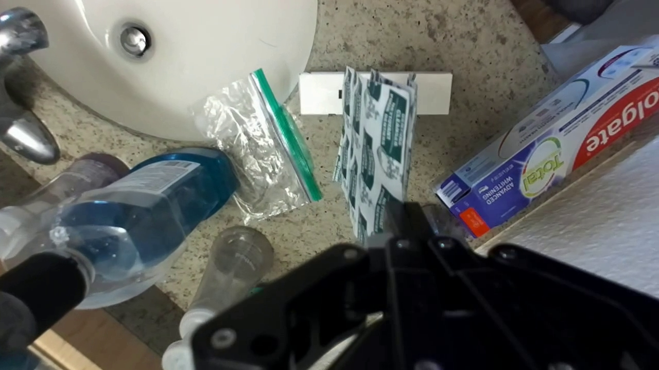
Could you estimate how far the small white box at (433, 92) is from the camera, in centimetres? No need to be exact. 38 centimetres.
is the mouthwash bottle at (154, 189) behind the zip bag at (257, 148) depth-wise No.
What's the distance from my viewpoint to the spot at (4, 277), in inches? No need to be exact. 8 inches.
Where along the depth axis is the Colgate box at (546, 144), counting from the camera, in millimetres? 347 millimetres.
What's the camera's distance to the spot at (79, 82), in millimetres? 432 millimetres.
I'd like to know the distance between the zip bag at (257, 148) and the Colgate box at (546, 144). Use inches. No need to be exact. 12 inches.
